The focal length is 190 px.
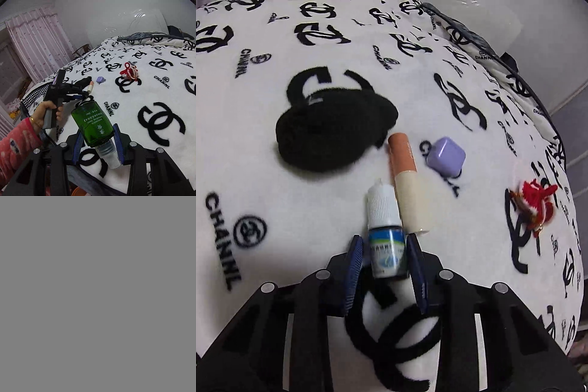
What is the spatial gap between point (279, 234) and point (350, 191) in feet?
0.18

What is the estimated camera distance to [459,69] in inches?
12.48

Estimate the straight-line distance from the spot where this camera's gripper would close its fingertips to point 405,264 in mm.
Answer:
28

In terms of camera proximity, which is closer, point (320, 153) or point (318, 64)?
point (320, 153)

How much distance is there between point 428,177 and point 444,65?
0.28 meters

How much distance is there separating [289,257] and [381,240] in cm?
5.6

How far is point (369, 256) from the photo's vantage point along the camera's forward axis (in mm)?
114

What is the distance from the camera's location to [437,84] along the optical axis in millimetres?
224

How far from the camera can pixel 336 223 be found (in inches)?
4.41

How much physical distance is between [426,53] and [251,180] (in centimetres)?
37.2

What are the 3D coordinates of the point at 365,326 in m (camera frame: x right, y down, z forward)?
(-0.015, 0.080, 0.092)

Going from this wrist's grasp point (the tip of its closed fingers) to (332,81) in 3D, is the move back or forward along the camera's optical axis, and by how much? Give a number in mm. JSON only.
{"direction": "forward", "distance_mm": 21}

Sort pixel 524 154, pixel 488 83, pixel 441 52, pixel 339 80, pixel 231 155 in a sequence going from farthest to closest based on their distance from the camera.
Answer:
1. pixel 488 83
2. pixel 441 52
3. pixel 524 154
4. pixel 339 80
5. pixel 231 155

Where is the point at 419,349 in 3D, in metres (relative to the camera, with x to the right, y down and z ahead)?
(0.020, 0.108, 0.096)

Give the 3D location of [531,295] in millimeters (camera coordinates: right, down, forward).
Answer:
(181, 127, 163)

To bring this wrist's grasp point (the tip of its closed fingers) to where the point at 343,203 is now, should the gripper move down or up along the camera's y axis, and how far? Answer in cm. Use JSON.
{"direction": "up", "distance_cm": 3.0}

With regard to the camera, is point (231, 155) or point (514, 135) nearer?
point (231, 155)

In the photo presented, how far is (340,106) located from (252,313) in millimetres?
117

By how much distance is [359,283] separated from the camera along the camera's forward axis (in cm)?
10.4

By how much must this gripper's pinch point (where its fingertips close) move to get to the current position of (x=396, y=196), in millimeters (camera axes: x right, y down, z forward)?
(8, -34, 3)

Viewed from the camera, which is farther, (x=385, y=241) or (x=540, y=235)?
(x=540, y=235)

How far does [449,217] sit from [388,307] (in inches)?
3.40

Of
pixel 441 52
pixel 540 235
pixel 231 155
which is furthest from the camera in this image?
pixel 441 52

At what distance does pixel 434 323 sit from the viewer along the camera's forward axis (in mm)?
109

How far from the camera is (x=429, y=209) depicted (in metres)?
0.14

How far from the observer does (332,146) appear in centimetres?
10.7

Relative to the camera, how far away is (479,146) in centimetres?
21.0
